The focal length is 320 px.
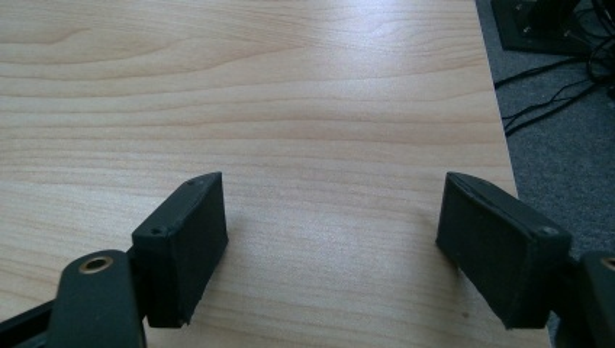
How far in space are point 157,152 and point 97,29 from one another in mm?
89

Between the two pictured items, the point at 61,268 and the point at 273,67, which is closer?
the point at 61,268

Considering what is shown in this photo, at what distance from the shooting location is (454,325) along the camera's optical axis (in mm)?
95

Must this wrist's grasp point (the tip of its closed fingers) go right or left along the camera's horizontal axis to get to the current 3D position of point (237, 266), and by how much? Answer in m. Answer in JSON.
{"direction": "left", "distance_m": 0.032}

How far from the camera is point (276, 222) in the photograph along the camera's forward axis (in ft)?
0.362

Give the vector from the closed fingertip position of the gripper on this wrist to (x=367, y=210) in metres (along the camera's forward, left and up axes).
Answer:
(0.001, -0.013, -0.005)

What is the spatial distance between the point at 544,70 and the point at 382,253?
1.468 meters

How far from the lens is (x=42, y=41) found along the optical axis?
155mm

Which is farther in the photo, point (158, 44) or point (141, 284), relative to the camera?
point (158, 44)

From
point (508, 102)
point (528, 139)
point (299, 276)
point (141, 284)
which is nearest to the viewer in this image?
point (141, 284)

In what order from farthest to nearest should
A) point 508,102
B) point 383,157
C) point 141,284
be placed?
point 508,102 > point 383,157 > point 141,284

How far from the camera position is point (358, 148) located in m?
0.126

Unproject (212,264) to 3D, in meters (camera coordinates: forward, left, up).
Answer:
(0.087, 0.026, -0.025)

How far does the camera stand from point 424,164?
12.3 cm

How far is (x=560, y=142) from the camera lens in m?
1.030

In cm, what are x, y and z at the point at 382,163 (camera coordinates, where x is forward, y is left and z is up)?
(12.3, -3.0, 0.5)

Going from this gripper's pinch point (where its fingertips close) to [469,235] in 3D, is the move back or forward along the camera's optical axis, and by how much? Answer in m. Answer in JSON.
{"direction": "back", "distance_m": 0.033}

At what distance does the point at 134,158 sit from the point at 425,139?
11.6 cm

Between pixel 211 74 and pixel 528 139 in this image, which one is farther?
pixel 528 139

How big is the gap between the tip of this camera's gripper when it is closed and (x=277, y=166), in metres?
0.025

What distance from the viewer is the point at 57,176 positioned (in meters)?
0.118

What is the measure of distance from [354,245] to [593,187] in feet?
3.932

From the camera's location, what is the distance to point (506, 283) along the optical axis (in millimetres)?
68

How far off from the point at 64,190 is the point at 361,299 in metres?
0.113

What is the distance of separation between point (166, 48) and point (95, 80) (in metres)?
0.035

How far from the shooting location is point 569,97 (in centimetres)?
112.6

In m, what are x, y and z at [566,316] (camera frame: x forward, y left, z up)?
(0.062, -0.052, -0.028)
